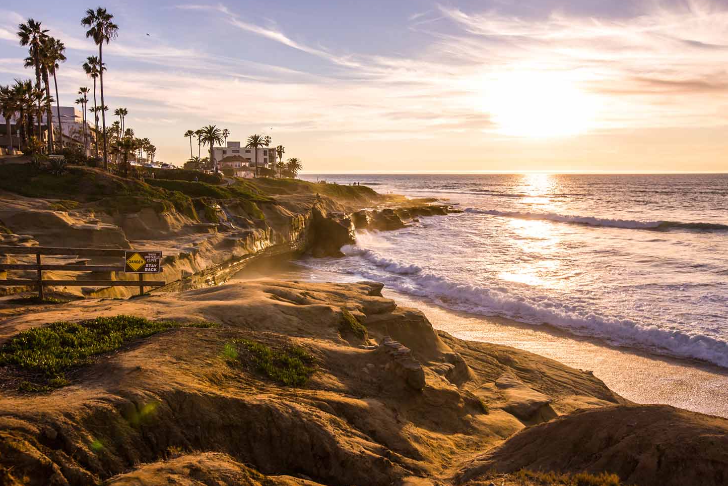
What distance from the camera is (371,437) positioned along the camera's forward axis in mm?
8012

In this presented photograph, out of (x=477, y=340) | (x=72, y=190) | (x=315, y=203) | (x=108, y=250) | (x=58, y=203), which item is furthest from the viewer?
(x=315, y=203)

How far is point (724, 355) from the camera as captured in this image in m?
17.0

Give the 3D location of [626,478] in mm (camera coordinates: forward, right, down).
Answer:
(6314, 3677, 3293)

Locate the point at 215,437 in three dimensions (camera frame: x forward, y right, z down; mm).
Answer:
(6838, -2212, 2912)

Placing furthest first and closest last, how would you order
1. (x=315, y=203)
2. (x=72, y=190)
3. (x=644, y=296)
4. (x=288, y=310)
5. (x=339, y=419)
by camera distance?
1. (x=315, y=203)
2. (x=72, y=190)
3. (x=644, y=296)
4. (x=288, y=310)
5. (x=339, y=419)

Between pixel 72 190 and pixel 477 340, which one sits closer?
pixel 477 340

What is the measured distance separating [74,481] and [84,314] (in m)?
7.03

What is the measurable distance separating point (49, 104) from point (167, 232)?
125ft

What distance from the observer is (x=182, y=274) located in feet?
73.8

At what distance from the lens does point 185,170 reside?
70.3 meters

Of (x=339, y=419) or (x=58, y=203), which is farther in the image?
(x=58, y=203)

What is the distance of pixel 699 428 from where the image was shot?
660cm

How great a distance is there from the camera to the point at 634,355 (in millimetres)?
17786

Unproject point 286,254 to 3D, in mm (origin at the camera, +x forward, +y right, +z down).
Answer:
(39002, -6618, 977)

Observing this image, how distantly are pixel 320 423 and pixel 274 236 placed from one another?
30965 millimetres

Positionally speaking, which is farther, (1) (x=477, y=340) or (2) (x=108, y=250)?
(1) (x=477, y=340)

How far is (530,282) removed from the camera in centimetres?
2839

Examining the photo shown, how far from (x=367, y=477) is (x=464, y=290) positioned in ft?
67.8

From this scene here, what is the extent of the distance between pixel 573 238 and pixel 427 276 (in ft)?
88.6

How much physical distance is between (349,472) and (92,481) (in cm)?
349

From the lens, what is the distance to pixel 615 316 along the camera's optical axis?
2115 centimetres

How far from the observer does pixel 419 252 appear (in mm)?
41681
